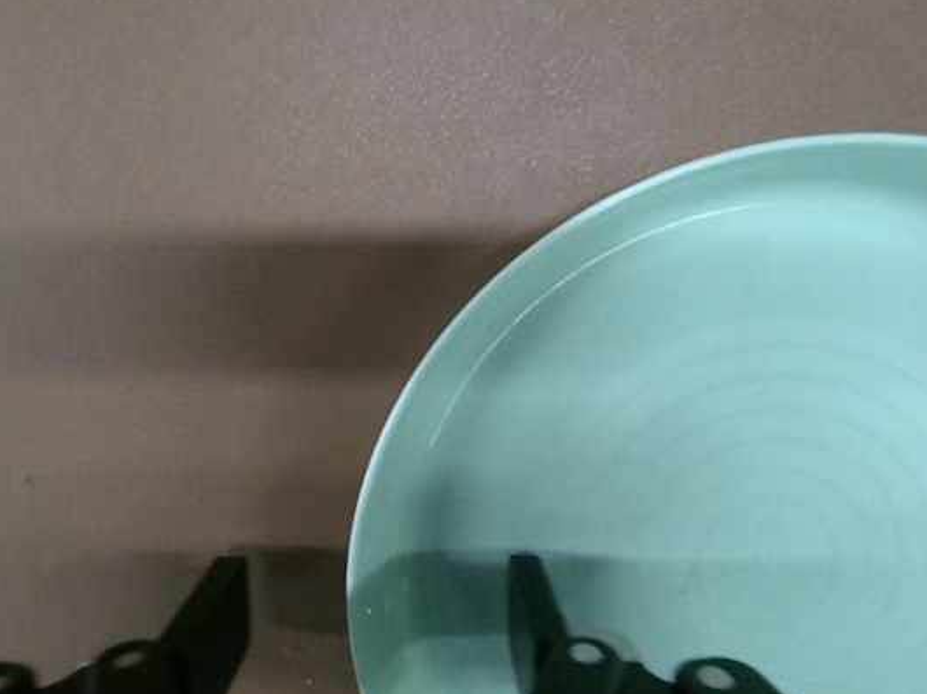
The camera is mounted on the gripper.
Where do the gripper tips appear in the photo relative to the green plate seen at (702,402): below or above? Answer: Below.
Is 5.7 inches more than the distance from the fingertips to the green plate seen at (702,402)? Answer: Yes.
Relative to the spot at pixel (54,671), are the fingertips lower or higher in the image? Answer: Higher.
